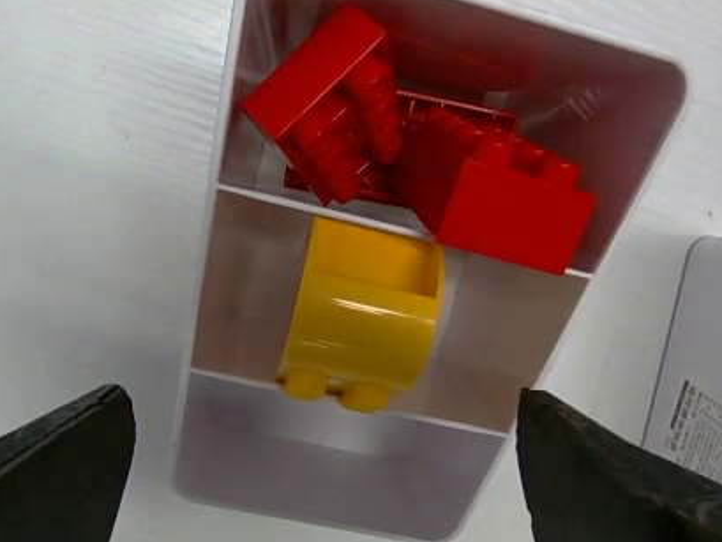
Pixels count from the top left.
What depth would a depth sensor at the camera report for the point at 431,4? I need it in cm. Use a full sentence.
The camera sees the point at 431,4 at a depth of 14.5 cm.
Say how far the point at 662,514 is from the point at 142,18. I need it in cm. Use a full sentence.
The direct distance between the point at 662,514 and the point at 142,18 works out to 24.8 cm.
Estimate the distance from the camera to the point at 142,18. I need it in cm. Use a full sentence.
From where the picture was taken, the point at 142,18 is about 26.1 cm away.
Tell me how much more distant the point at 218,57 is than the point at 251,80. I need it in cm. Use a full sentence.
Relative to the point at 251,80, the point at 218,57 is further back by 10.4 cm.
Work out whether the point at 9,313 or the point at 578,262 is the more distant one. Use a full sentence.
In terms of distance to the camera, between the point at 9,313 and the point at 578,262 the larger belongs to the point at 9,313.
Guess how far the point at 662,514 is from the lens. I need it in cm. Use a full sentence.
Along the camera's viewing axis, the point at 662,514 is 7.9 cm out.
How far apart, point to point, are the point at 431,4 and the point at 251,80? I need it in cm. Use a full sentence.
Going straight from the point at 431,4 to the point at 251,80 covers 4.4 cm.
